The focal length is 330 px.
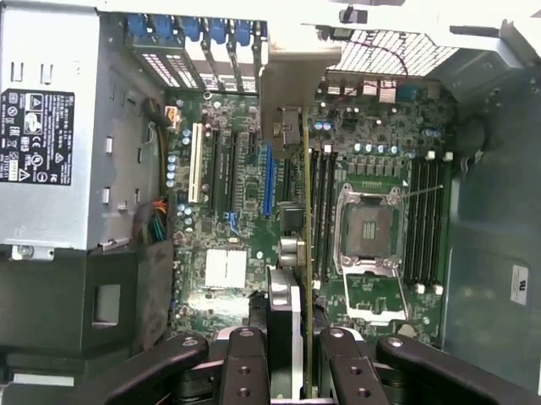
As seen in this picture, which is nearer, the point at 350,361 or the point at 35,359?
the point at 350,361

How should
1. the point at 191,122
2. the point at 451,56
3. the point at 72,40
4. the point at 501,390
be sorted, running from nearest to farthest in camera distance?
the point at 501,390
the point at 72,40
the point at 451,56
the point at 191,122

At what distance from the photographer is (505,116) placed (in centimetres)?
29.2

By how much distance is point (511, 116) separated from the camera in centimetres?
28.3

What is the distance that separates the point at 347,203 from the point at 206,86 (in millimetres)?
200

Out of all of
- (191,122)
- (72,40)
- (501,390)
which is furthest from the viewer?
(191,122)

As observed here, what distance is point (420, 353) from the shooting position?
93 millimetres

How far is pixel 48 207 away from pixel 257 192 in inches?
7.99

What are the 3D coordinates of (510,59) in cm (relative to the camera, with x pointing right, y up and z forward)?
(17.7, 10.8, 24.2)

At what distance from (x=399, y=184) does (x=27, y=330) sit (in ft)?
1.198

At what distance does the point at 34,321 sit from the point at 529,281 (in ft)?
1.192

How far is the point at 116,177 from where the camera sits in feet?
0.885

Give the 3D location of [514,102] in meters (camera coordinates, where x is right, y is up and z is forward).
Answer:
(0.208, 0.089, 0.280)

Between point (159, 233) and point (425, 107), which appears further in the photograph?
point (425, 107)

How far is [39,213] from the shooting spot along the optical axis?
0.227 m

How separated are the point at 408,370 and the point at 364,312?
0.832 feet

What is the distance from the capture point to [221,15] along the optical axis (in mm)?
223

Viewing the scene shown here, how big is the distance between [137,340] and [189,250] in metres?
0.119

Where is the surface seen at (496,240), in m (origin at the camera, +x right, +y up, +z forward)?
(0.203, -0.031, 0.294)

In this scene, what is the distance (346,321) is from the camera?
0.374m

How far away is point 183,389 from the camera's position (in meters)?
0.092

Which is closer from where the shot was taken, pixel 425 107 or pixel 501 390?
pixel 501 390

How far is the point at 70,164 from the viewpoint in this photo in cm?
22.7
